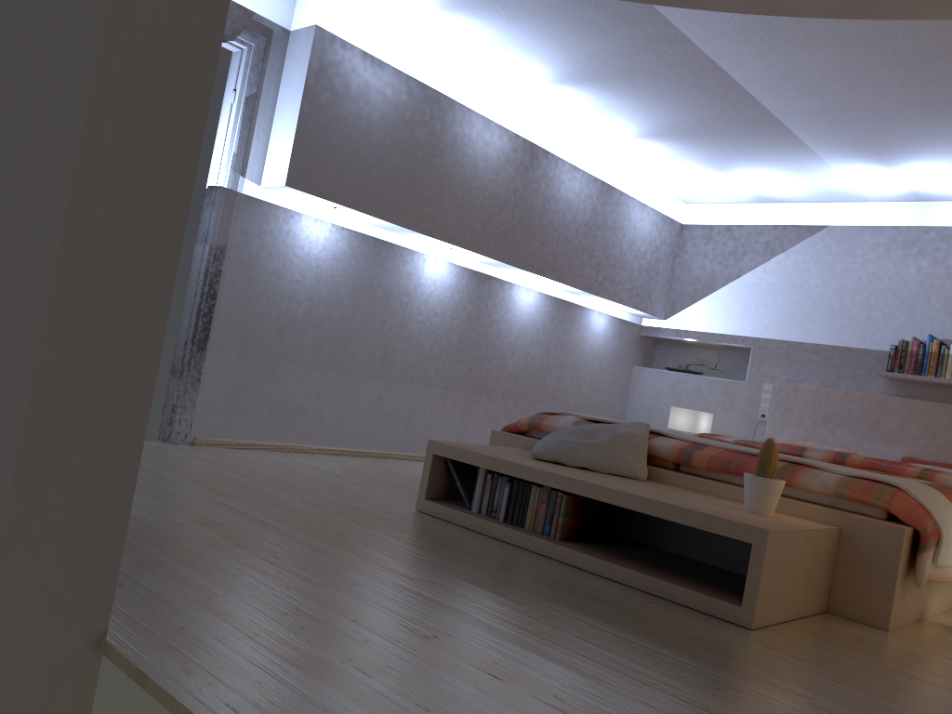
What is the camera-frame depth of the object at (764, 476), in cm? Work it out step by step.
Edge pixels: (767, 438), (767, 516)
Real span parallel to the image plane ≈ 28.0 cm
Span in pixels = 516 − 438 = 78 px
Focal length ≈ 820 px
Depth = focal length × real span ÷ span in pixels = 820 × 28.0 ÷ 78 = 294.4 cm
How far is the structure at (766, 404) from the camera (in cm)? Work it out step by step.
Edge pixels: (769, 383), (761, 422)
Real span parallel to the image plane ≈ 30.5 cm
Span in pixels = √((769 − 761)² + (422 − 383)²) = 40 px
Depth = focal length × real span ÷ span in pixels = 820 × 30.5 ÷ 40 = 625.2 cm
